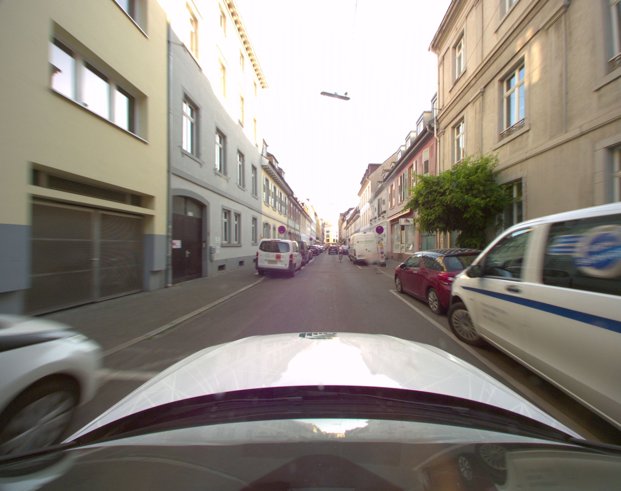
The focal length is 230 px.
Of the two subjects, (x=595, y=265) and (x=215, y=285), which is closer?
(x=595, y=265)

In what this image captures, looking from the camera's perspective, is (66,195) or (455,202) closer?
(66,195)

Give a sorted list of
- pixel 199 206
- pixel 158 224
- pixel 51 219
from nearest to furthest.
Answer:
pixel 51 219 → pixel 158 224 → pixel 199 206

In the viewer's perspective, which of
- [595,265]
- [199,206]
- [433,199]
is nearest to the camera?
[595,265]

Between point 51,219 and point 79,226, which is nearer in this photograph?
point 51,219

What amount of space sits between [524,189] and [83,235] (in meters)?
12.0

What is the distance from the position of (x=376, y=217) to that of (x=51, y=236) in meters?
28.7

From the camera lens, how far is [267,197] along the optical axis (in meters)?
21.1

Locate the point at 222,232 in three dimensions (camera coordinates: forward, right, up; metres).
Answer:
(12.21, -4.85, 0.61)

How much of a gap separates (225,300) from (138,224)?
356 centimetres

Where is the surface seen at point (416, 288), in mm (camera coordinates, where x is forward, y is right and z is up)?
(6433, 2809, -1221)

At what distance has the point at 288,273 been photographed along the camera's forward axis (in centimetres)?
1174

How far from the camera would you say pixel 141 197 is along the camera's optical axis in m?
7.24

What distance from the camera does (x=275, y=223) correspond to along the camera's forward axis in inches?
933

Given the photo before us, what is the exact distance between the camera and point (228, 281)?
33.0 ft

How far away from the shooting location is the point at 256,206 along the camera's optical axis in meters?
17.7

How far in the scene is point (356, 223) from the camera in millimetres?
54584

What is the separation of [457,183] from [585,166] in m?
2.82

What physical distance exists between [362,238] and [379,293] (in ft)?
36.2

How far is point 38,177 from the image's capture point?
454cm

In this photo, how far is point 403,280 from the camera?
289 inches

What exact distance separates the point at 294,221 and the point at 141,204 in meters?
28.8

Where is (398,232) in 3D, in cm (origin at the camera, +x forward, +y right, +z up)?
(2013, 727, 96)
